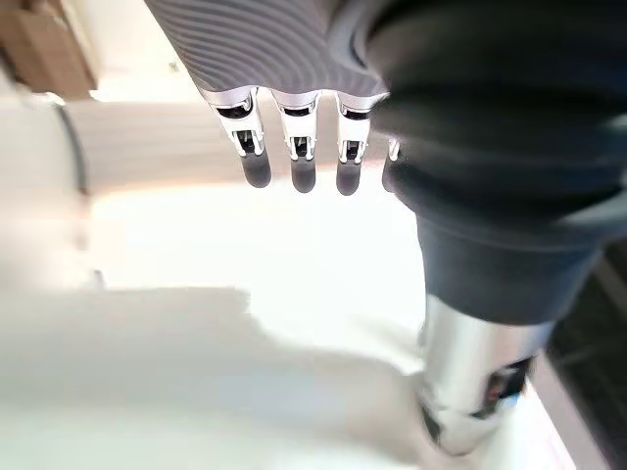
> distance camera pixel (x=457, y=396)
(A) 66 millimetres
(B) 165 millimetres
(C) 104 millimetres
(B)
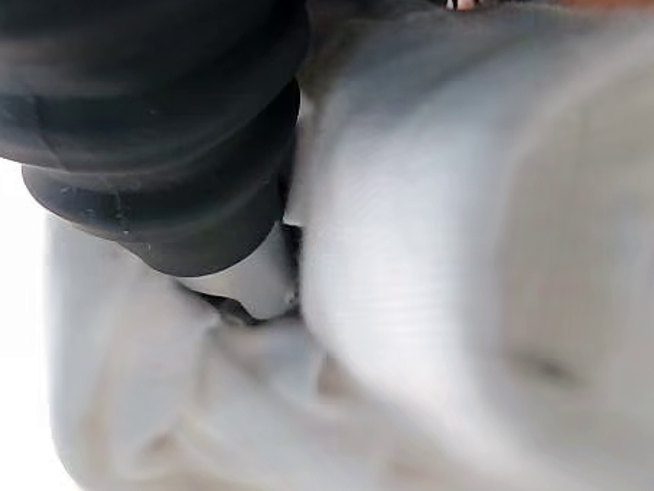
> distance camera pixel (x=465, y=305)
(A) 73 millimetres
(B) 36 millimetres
(A)
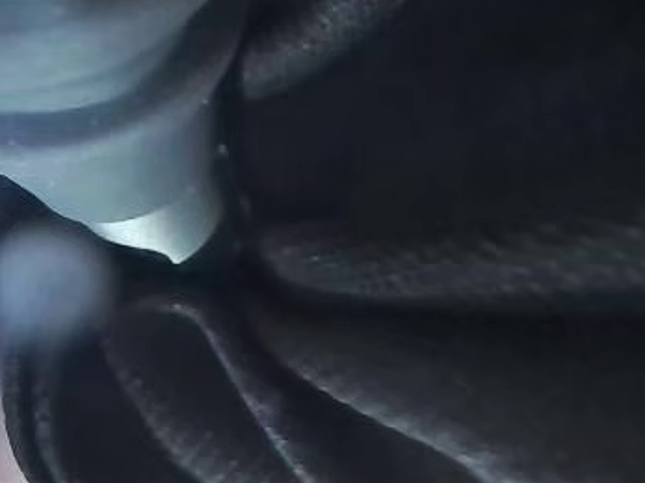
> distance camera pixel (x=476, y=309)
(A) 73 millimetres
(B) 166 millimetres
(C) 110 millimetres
(A)
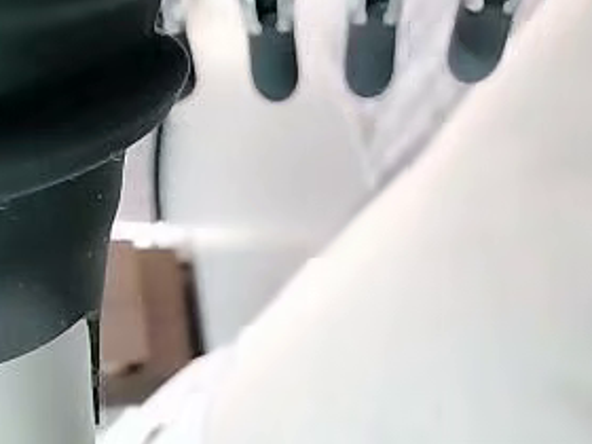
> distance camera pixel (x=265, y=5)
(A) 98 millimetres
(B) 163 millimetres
(B)
